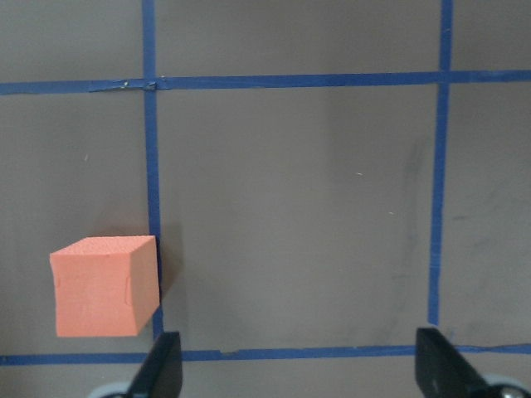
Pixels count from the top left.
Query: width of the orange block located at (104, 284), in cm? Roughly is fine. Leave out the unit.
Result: 8
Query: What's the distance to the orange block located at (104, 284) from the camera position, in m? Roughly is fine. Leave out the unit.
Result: 0.27
